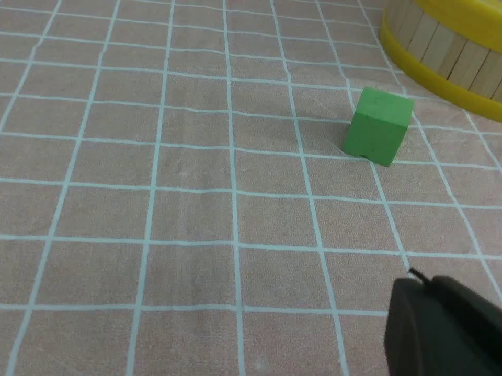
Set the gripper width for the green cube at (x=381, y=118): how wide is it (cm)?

Around 3.5 cm.

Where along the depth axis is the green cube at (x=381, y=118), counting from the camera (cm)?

Around 30.5 cm.

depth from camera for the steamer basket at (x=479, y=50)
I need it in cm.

Around 35.9 cm.

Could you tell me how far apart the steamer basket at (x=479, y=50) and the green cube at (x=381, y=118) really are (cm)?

Around 12.1 cm.

